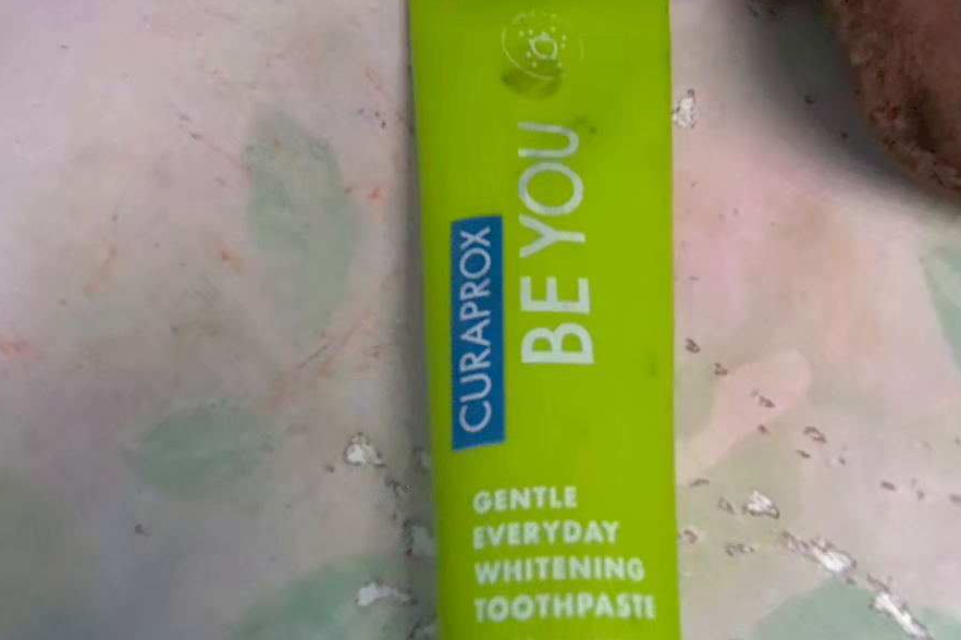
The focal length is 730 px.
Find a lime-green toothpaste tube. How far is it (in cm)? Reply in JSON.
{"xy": [540, 29], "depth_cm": 10.8}
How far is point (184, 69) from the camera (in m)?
0.123
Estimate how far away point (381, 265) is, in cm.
11.7
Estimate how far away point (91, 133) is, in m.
0.120
